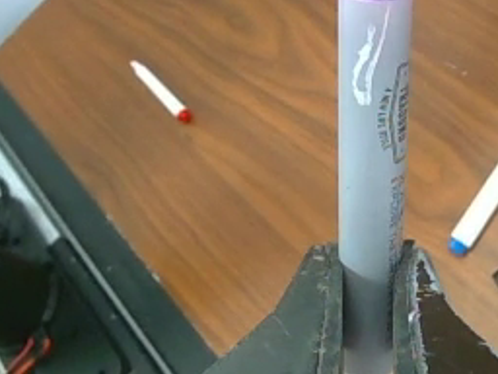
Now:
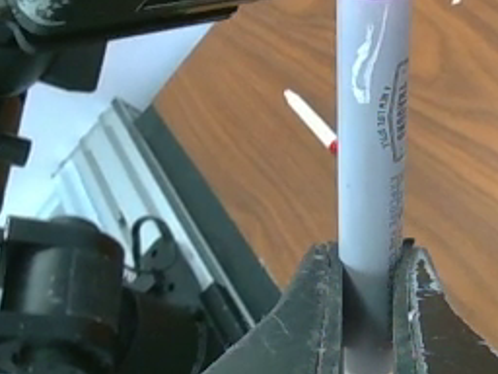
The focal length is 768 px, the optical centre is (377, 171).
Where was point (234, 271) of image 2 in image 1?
[78, 226]
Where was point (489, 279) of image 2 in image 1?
[320, 232]
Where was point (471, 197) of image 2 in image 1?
[306, 164]
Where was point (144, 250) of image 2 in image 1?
out of view
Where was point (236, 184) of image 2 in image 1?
[81, 146]
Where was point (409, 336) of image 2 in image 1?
on the gripper
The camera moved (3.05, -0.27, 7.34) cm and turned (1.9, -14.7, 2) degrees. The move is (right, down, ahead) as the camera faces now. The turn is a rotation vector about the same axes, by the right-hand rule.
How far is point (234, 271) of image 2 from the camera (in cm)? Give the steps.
In image 1: (78, 226)
Lens distortion: small
Without the rotation = (78, 226) rotated by (-1.9, 14.7, -2) degrees = (290, 254)
Parallax in x = 290 - 234 = 56 px
Pixels from centre = 290 - 377 = -87 px
Depth = (focal length * move right - pixels from centre * move ahead) / parallax = (768 * 3.05 - (-87) * 7.34) / 56 = (2342.4 - (-638.58)) / 56 = 2980.98 / 56 = 53.2 cm
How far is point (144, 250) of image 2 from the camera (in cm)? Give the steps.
In image 1: out of view, so can't triangulate
Estimated depth ≈ 57.9 cm
